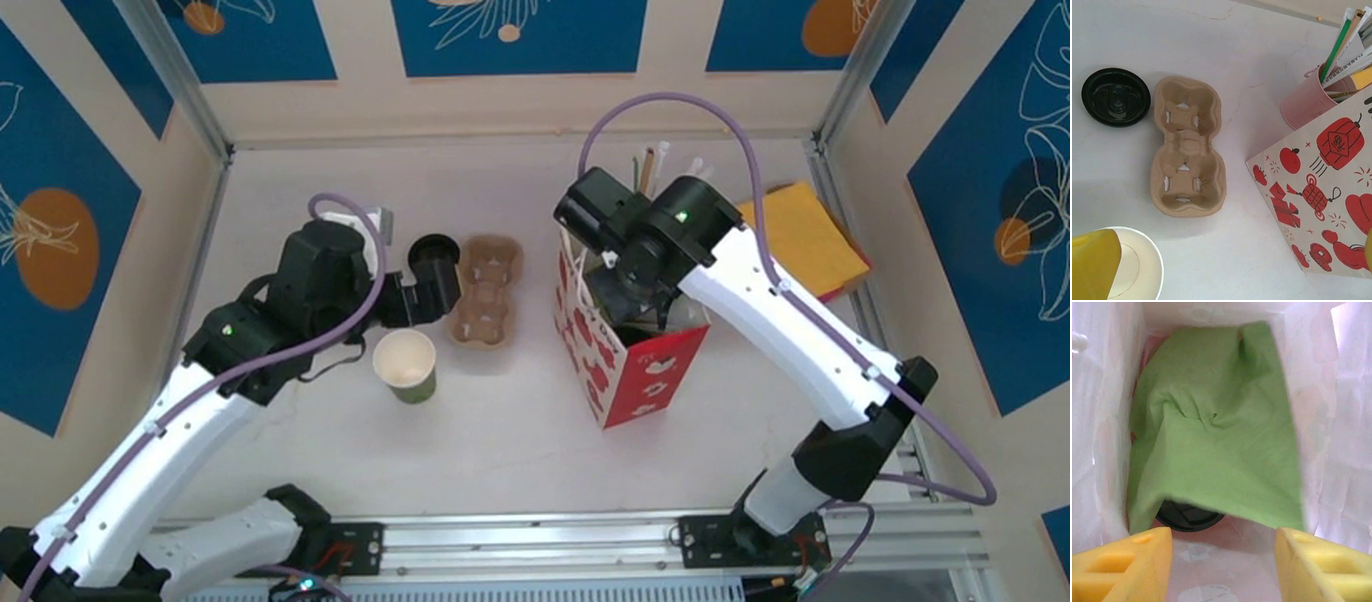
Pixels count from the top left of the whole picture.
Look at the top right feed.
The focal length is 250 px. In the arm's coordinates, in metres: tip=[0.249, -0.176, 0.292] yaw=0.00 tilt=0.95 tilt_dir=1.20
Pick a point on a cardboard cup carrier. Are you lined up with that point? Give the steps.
Cardboard cup carrier: at (1188, 155)
Going straight down, the gripper lands at: (1164, 251)
Error right in the picture ≈ 0.034 m
Error up in the picture ≈ 0.129 m
Picture right, in the arm's axes = (cos(yaw), sin(yaw)) = (cos(0.00), sin(0.00)) = (1.000, 0.000)
Picture up, in the arm's axes = (-sin(yaw), cos(yaw)) = (0.000, 1.000)
Move = error right × picture right + error up × picture up = 0.034 × (1.000, 0.000) + 0.129 × (0.000, 1.000) = (0.034, 0.129) m
Target = tip + move = (0.249, -0.176) + (0.034, 0.129) = (0.283, -0.047) m
Distance to move = √(0.034² + 0.129²) = 0.133 m
Lined up (within 0.02 m)? 0.133 ≥ 0.02, so no
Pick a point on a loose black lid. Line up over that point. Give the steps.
Loose black lid: at (1116, 96)
Going straight down, the gripper lands at: (1164, 251)
Error right in the picture ≈ -0.076 m
Error up in the picture ≈ 0.217 m
Picture right, in the arm's axes = (cos(yaw), sin(yaw)) = (cos(0.00), sin(0.00)) = (1.000, 0.000)
Picture up, in the arm's axes = (-sin(yaw), cos(yaw)) = (0.000, 1.000)
Move = error right × picture right + error up × picture up = -0.076 × (1.000, 0.000) + 0.217 × (0.000, 1.000) = (-0.076, 0.217) m
Target = tip + move = (0.249, -0.176) + (-0.076, 0.217) = (0.173, 0.041) m
Distance to move = √((-0.076)² + 0.217²) = 0.230 m
Lined up before the move (within 0.02 m)? 0.230 ≥ 0.02, so no
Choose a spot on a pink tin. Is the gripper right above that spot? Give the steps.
Pink tin: at (1309, 103)
Going straight down, the gripper lands at: (1164, 251)
Error right in the picture ≈ 0.235 m
Error up in the picture ≈ 0.247 m
Picture right, in the arm's axes = (cos(yaw), sin(yaw)) = (cos(0.00), sin(0.00)) = (1.000, 0.000)
Picture up, in the arm's axes = (-sin(yaw), cos(yaw)) = (0.000, 1.000)
Move = error right × picture right + error up × picture up = 0.235 × (1.000, 0.000) + 0.247 × (0.000, 1.000) = (0.235, 0.247) m
Target = tip + move = (0.249, -0.176) + (0.235, 0.247) = (0.484, 0.071) m
Distance to move = √(0.235² + 0.247²) = 0.341 m
Lined up (within 0.02 m)? 0.341 ≥ 0.02, so no
